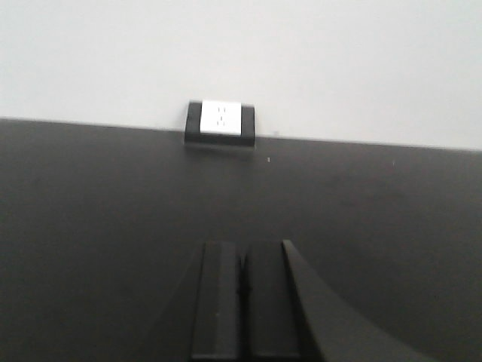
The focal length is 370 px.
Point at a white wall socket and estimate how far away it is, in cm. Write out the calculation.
Position in the image: (220, 116)
Opposite edges: (201, 116), (240, 119)
Size in pixels = √((240 − 201)² + (119 − 116)²) = 39 px
Actual size ≈ 8.4 cm
Distance = focal length × actual size ÷ size in pixels = 370 × 8.4 ÷ 39 = 79.7 cm
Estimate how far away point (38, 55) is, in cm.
78.6
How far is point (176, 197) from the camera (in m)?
0.554
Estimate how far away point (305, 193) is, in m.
0.603
